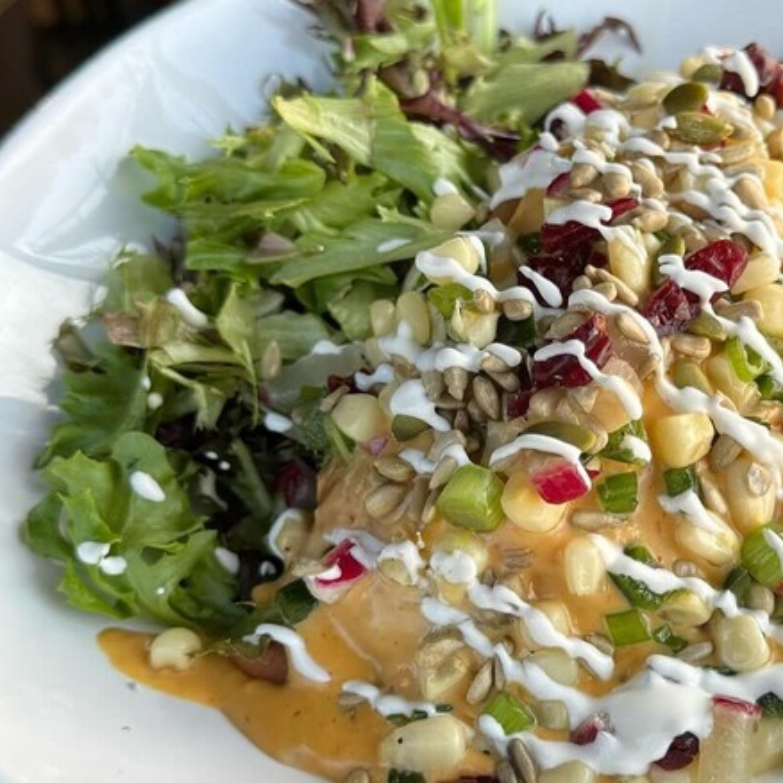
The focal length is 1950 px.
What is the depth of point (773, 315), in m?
0.334
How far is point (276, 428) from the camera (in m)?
0.356
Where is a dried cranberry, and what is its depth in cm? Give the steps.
Location: (571, 362)
Edges: (537, 388), (606, 328)
Size in pixels = √((606 - 537)² + (388 - 328)²) = 91 px
Physical size ≈ 1.5 cm
Depth = focal length · physical size / size in pixels = 1950 · 1.5 / 91 = 32.1 cm
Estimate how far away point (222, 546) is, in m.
0.356
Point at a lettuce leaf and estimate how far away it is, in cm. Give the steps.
Location: (134, 538)
Edges: (49, 463), (229, 626)
Size in pixels = √((229 - 49)² + (626 - 463)²) = 243 px
Physical size ≈ 4.3 cm
Depth = focal length · physical size / size in pixels = 1950 · 4.3 / 243 = 34.5 cm
